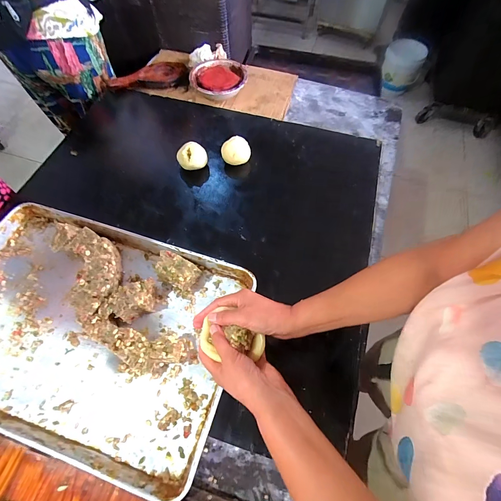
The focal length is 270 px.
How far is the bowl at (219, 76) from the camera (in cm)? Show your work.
Edges: (189, 79), (247, 79)
True size ≈ 19.3 cm
Apparent size = 247 − 189 = 58 px
Depth = focal length × true size / apparent size = 270 × 19.3 / 58 = 89.8 cm
